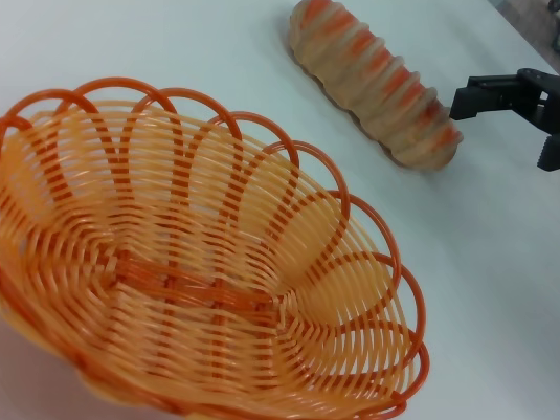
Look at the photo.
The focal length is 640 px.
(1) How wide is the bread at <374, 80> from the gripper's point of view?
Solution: roughly 4.5 centimeters
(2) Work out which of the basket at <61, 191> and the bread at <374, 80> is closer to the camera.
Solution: the basket
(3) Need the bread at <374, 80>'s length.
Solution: roughly 13.5 centimeters
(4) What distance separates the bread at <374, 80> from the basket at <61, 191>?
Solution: roughly 22.1 centimeters
